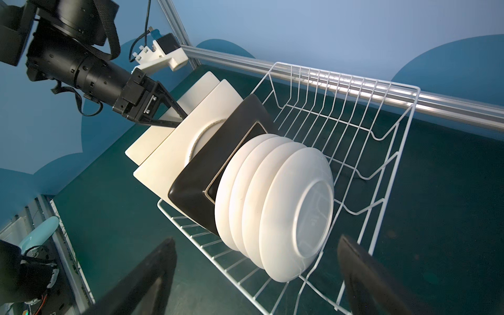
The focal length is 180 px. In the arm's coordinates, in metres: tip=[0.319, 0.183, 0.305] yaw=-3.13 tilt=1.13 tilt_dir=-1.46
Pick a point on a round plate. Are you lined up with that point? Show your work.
Round plate: pixel (296, 215)
Spot straight below the gripper: (279, 271)
Offset right in the picture: about 0.032 m
Offset up in the picture: about 0.056 m
Picture right, in the arm's axes = (cos(yaw), sin(yaw)) = (cos(-3.13), sin(-3.13)) = (-1.000, -0.012)
Picture up, in the arm's axes = (-sin(yaw), cos(yaw)) = (0.012, -1.000)
Move = offset right * picture right + offset up * picture up = 0.032 * (-1.000, -0.012) + 0.056 * (0.012, -1.000) = (-0.031, -0.056) m
New position = tip + move = (0.319, 0.183) + (-0.031, -0.056) = (0.288, 0.127) m
Length of the move = sqrt((-0.031)^2 + (-0.056)^2) = 0.064 m
Lined up (within 0.02 m)? 0.064 >= 0.02, so no
